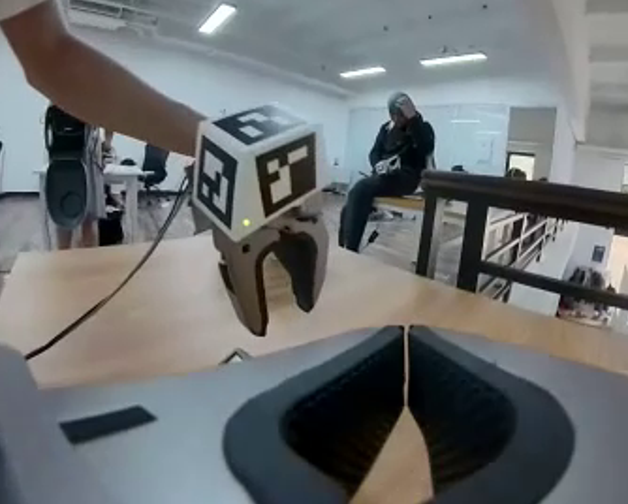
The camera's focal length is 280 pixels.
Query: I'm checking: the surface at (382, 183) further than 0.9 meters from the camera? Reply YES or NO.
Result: YES
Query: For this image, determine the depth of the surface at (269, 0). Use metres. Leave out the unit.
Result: 3.97
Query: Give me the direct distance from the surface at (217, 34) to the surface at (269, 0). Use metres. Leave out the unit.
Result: 1.56
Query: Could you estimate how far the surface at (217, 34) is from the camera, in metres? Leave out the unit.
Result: 4.95
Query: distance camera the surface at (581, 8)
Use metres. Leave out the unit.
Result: 1.72
